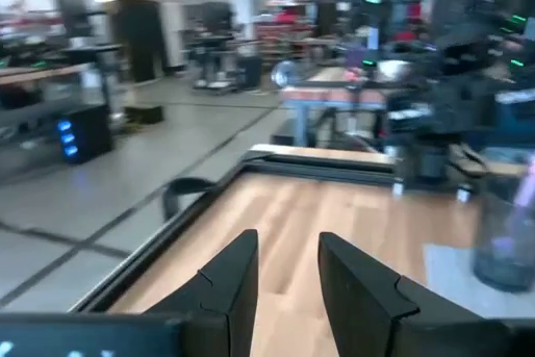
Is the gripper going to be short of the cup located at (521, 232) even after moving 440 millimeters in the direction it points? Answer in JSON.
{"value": false}
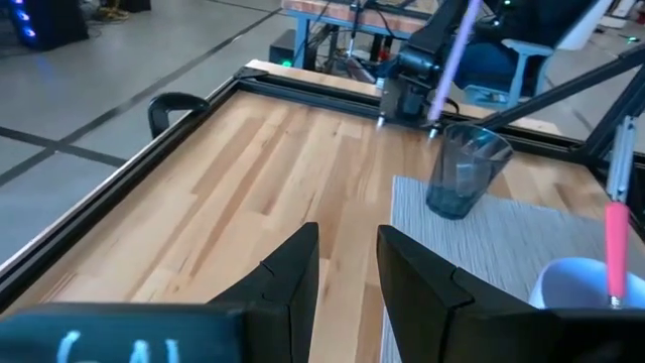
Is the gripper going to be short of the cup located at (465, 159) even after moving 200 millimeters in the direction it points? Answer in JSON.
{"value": true}
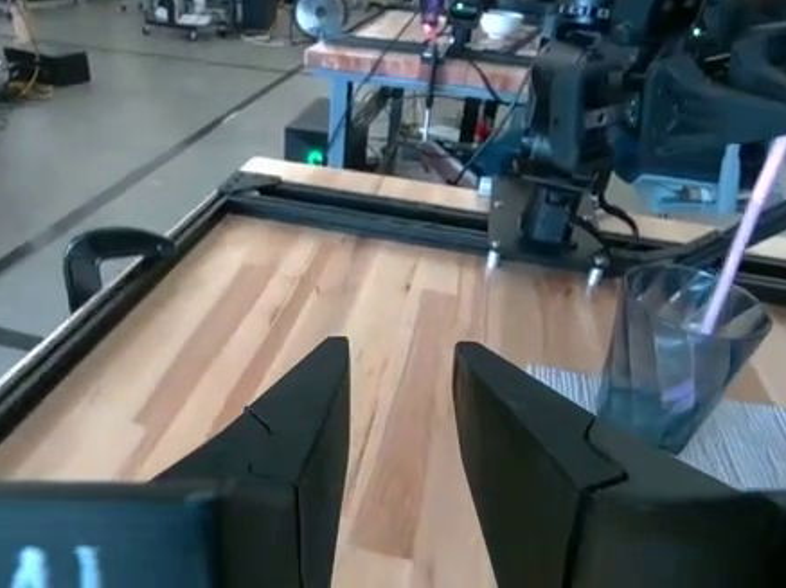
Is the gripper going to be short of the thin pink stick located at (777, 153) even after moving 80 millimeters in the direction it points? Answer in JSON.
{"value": true}
